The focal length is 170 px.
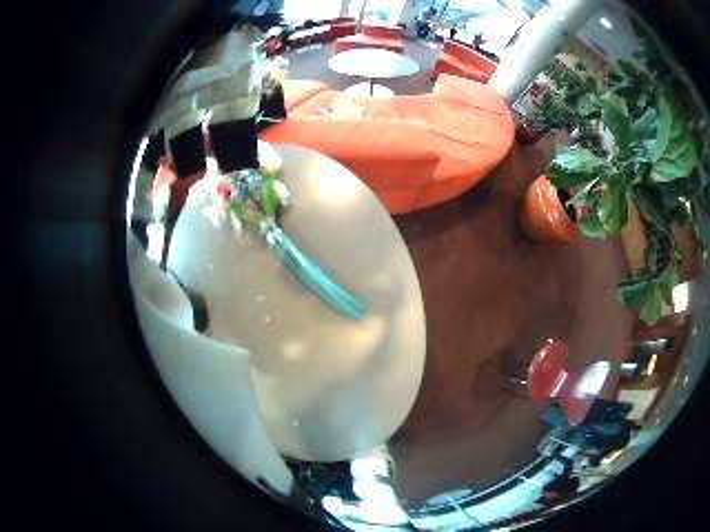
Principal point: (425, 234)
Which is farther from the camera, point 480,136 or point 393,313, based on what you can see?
point 480,136

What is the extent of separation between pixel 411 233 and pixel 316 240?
905 millimetres

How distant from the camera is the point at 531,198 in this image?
126.4 centimetres

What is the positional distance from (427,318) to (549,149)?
3.565 m

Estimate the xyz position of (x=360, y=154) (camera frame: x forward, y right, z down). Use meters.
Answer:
(0.563, -0.245, -0.301)

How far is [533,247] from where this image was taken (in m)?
1.543

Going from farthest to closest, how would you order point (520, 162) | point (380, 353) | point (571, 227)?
point (520, 162)
point (571, 227)
point (380, 353)

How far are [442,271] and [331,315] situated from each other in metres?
0.969

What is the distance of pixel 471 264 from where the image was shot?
1.272 m

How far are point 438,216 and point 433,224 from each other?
88mm

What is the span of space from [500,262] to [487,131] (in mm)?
1141

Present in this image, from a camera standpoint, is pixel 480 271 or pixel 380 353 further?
pixel 480 271

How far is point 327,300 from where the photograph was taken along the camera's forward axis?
0.893ft

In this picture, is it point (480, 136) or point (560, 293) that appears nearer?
point (480, 136)

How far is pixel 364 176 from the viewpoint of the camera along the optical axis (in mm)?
651

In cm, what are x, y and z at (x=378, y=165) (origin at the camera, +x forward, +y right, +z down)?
(61.6, -18.8, -27.3)

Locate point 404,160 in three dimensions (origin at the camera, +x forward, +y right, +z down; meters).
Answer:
(0.635, -0.084, -0.296)

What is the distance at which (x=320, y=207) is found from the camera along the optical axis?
0.333m

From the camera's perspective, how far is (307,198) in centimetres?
32.8

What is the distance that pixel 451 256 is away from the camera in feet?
4.081

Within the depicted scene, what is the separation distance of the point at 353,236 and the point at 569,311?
236.7 cm

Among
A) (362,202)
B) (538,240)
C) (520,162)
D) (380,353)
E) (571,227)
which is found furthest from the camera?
(520,162)

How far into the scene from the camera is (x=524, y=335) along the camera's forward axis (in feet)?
4.014
